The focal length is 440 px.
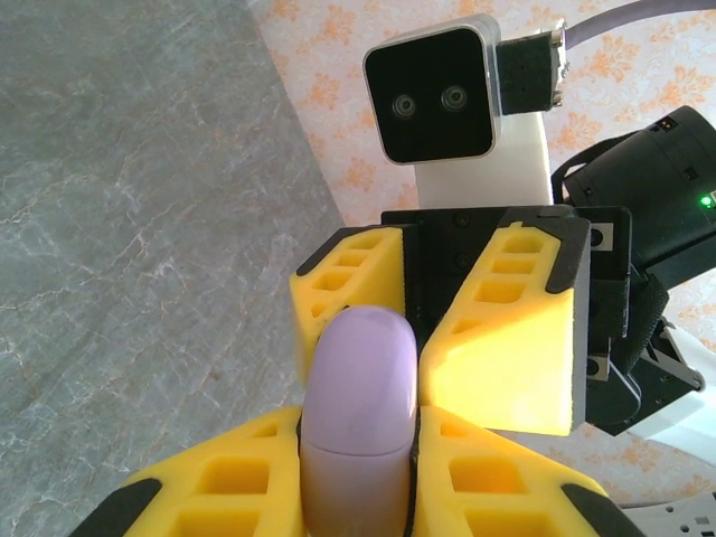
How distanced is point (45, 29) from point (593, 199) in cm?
40.1

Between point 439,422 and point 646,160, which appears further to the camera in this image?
point 646,160

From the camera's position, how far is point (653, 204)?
187mm

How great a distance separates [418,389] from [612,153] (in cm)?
17.4

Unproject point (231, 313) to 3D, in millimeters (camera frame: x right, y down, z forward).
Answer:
(-115, 42, 415)

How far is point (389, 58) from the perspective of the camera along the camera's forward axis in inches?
5.77

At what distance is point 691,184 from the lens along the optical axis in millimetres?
180

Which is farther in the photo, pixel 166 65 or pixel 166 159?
pixel 166 65

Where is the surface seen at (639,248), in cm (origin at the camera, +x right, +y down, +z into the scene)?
(13.1, -0.9, 19.9)

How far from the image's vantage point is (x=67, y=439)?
0.866 feet

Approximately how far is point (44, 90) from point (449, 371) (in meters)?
0.369

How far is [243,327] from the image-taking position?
1.387 feet

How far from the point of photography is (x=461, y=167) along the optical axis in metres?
0.165

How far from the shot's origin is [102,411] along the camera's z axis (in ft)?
0.939

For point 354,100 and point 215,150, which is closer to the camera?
point 215,150

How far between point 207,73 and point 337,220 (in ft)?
0.873

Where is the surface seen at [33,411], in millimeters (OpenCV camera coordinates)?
(-185, 82, 253)

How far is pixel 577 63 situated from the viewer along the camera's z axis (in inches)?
21.95

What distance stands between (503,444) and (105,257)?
0.325 metres

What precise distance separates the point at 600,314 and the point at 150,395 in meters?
0.298

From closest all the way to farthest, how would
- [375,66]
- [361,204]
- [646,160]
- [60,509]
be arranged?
1. [375,66]
2. [646,160]
3. [60,509]
4. [361,204]

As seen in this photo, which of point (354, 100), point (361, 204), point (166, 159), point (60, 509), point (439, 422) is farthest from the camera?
point (361, 204)

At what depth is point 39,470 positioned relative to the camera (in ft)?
0.811
